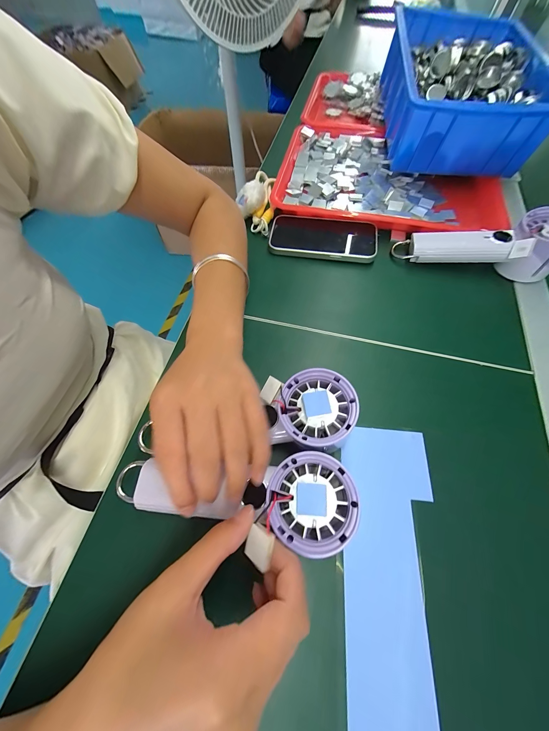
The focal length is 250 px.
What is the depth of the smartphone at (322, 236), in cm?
36.1
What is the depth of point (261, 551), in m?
0.159
